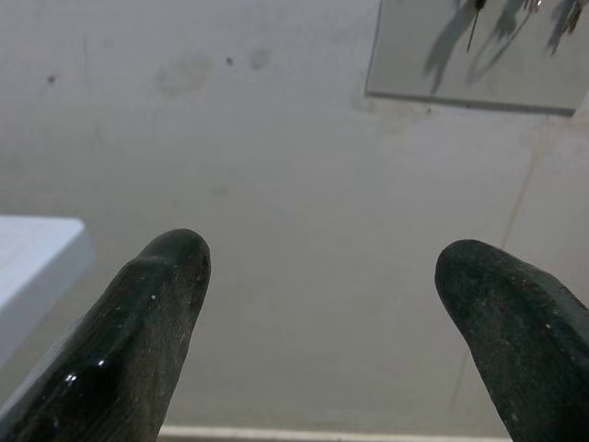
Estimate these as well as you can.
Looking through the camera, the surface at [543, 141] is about 21.9 inches away.
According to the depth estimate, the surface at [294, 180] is 22.8 inches from the camera.
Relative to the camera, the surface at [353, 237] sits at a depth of 24.8 inches.
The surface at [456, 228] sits 24.6 inches from the camera.
